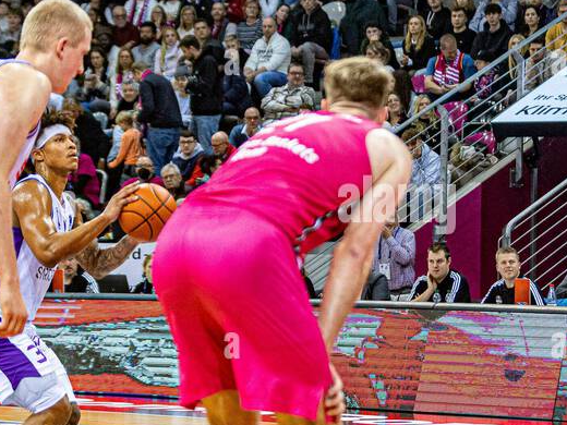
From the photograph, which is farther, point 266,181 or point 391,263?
point 391,263

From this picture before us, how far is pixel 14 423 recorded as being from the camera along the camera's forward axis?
1443 centimetres

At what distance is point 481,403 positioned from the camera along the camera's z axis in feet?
50.9

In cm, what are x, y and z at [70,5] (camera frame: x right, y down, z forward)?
(-72, -70, 594)

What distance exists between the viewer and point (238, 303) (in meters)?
4.92

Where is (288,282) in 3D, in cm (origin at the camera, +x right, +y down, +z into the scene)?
(1, 20, 494)

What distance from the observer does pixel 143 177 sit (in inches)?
729

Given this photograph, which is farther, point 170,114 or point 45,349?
point 170,114

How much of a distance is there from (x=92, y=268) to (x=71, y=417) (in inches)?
29.4

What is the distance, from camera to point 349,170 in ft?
16.8

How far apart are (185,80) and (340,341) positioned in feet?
22.9

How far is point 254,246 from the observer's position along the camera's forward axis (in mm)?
4937

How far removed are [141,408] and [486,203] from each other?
5508 millimetres

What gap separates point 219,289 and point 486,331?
35.5 ft

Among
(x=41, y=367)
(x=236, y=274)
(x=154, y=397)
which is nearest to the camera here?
(x=236, y=274)

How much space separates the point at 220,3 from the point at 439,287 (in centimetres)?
740

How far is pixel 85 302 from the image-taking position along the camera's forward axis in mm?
17918

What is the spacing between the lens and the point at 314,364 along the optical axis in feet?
16.0

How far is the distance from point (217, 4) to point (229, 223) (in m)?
17.9

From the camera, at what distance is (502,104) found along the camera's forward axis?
66.4 ft

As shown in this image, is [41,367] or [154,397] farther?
[154,397]

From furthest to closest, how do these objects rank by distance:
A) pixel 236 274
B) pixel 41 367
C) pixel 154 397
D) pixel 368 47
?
pixel 368 47
pixel 154 397
pixel 41 367
pixel 236 274

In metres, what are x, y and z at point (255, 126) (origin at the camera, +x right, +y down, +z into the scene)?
(-0.32, -0.98, 20.03)
